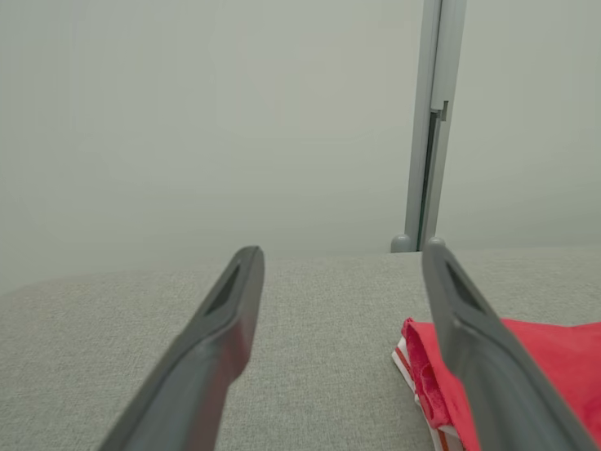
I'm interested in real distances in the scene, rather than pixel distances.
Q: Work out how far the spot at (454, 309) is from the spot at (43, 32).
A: I get 78.5 cm.
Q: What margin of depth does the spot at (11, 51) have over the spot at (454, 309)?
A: 59.0 cm farther.
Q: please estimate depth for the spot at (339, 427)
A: 24.7 cm.
